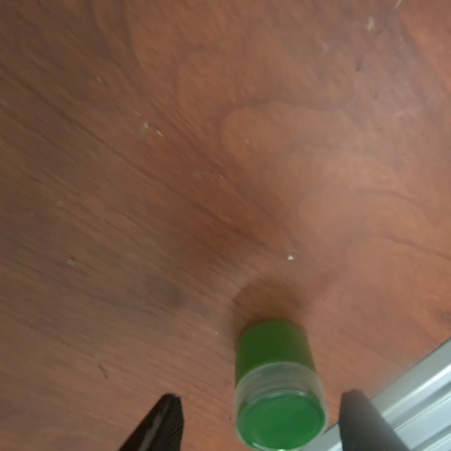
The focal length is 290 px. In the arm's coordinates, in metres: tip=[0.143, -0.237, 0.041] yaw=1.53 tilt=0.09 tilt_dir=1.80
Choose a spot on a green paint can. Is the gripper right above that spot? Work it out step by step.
Green paint can: pixel (277, 387)
Going straight down, the gripper lands at: (262, 376)
Offset right in the image ≈ 0.005 m
Offset up in the image ≈ -0.001 m
Image right, in the arm's axes = (cos(yaw), sin(yaw)) = (cos(1.53), sin(1.53)) = (0.041, 0.999)
Image up, in the arm's axes = (-sin(yaw), cos(yaw)) = (-0.999, 0.041)
Move = offset right × image right + offset up × image up = 0.005 × (0.041, 0.999) + (-0.001) × (-0.999, 0.041) = (0.001, 0.005) m
New position = tip + move = (0.143, -0.237) + (0.001, 0.005) = (0.144, -0.232) m
Length of the move = √(0.001² + 0.005²) = 0.005 m
Lined up (within 0.02 m)? 0.005 < 0.02, so yes
